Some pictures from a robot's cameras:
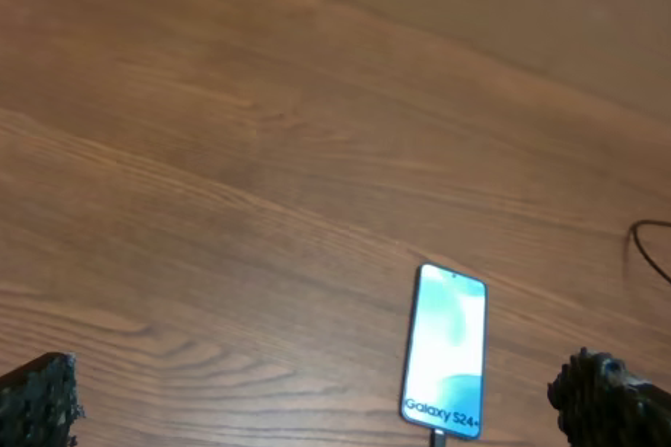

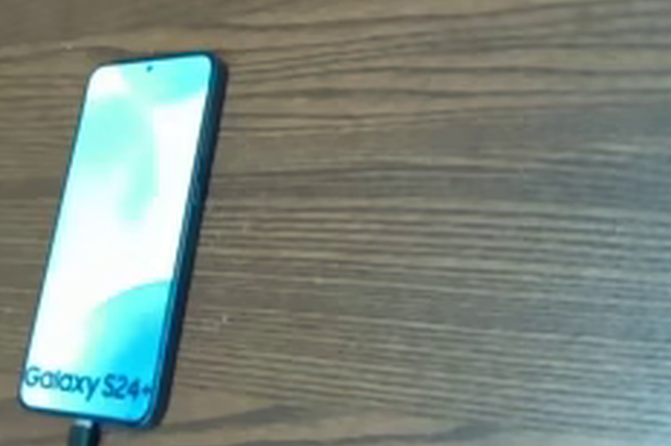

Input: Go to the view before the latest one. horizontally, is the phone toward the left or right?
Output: right
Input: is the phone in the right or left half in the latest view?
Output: left
